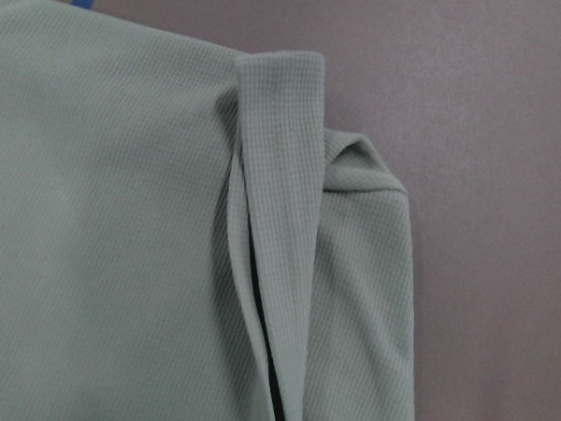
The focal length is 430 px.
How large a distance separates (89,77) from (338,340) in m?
0.16

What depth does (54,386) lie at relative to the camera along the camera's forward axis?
0.17 meters

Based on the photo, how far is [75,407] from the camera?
173 mm

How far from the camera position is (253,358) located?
179 millimetres

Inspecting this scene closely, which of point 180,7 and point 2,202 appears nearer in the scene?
point 2,202

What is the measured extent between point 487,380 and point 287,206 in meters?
0.12

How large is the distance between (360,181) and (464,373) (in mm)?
95

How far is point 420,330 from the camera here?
0.19 m

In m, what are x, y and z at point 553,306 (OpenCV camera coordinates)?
(0.123, 0.043, 0.196)

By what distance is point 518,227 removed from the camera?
0.20 metres

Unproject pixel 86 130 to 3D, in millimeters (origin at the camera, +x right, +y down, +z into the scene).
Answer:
(-86, -36, 191)

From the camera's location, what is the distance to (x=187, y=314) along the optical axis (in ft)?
0.59

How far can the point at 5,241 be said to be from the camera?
0.18m

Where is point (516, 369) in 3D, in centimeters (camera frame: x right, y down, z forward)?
(10.4, 7.0, 19.0)

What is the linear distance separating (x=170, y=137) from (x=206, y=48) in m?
0.05

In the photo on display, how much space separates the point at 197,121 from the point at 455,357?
0.15 m

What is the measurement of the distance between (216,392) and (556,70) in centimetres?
22.2

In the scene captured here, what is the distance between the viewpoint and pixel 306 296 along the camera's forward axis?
0.18 metres

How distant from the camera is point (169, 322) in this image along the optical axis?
180mm

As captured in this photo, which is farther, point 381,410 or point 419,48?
point 419,48

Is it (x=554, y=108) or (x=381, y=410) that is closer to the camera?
(x=381, y=410)
